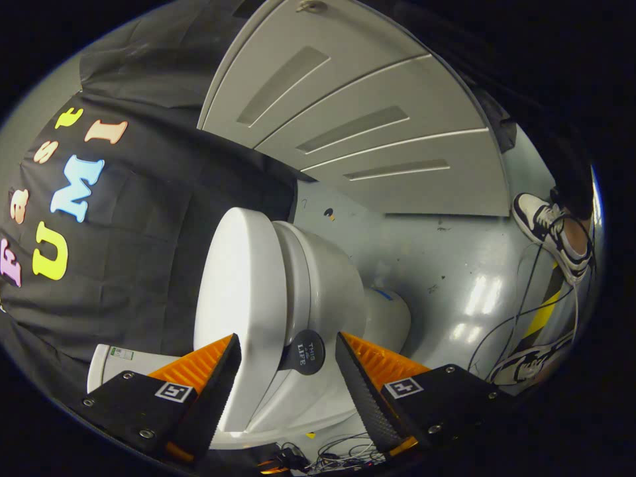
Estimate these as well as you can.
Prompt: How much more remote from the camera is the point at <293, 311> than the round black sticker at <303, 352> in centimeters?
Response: About 2.7 cm.

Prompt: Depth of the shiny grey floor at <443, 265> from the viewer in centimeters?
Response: About 46.7 cm.

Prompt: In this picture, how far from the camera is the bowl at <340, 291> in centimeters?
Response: About 24.1 cm.

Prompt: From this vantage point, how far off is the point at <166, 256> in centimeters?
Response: About 84.4 cm.

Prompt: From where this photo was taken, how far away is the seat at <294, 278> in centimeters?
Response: About 21.4 cm.

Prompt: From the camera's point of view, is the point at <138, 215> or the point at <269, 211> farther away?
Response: The point at <269, 211>.

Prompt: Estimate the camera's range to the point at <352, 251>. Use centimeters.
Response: About 69.9 cm.

